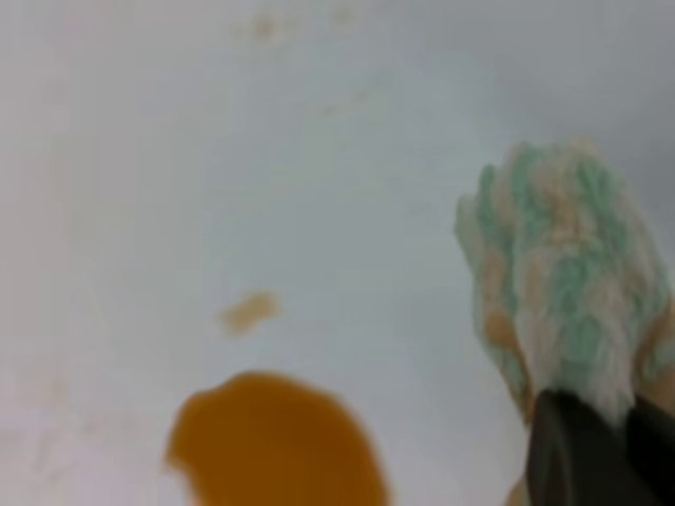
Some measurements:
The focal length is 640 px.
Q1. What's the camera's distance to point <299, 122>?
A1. 9.3 inches

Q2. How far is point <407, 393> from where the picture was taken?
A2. 8.6 inches

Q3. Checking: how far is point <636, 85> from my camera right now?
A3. 8.9 inches

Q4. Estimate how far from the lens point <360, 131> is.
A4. 9.1 inches

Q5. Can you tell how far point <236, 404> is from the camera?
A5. 8.9 inches

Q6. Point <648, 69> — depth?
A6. 8.9 inches

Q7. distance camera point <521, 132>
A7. 8.9 inches

